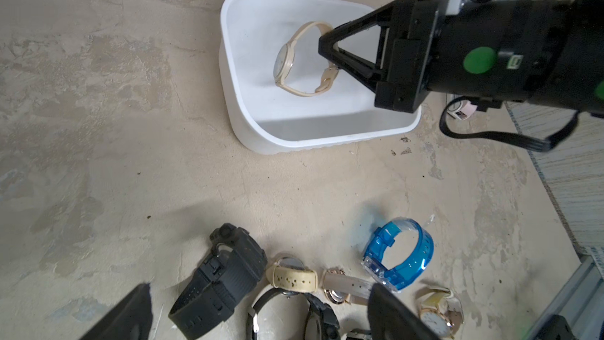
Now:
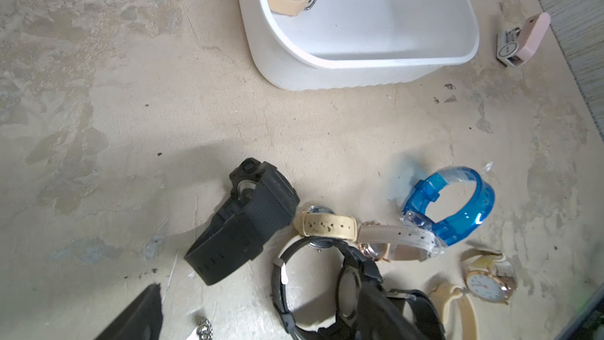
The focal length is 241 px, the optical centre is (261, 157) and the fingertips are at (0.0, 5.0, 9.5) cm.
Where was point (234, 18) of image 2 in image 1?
[217, 90]
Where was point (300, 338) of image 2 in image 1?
out of view
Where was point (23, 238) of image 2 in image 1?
[25, 301]
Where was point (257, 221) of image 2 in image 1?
[230, 286]
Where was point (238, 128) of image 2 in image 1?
[218, 189]
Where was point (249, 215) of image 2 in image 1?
[223, 282]
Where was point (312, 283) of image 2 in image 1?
[282, 327]
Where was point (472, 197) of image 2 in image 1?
[416, 246]
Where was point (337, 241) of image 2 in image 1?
[301, 293]
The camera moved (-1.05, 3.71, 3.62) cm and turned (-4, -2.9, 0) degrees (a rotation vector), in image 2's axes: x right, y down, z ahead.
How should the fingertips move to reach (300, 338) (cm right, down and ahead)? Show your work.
Match in image 1: out of view, so can't triangulate
Estimated depth ≈ 16.6 cm
Right of the camera ≈ 2.8 cm
Down from the camera ≈ 11.7 cm
Offset = (right, down, depth) − fingertips = (2.8, 11.7, 16.6) − (0.0, 5.0, 9.5) = (2.8, 6.7, 7.1) cm
Between the fingers? no
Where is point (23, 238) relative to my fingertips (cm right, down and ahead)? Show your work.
Match in image 1: (25, 301)
Lens distortion: small, but non-square pixels can throw off triangulation
Estimated depth ≈ 15.1 cm
Right of the camera ≈ -14.9 cm
Down from the camera ≈ 4.8 cm
Offset = (right, down, depth) − fingertips = (-14.9, 4.8, 15.1) − (0.0, 5.0, 9.5) = (-14.9, -0.2, 5.6) cm
Between the fingers? no
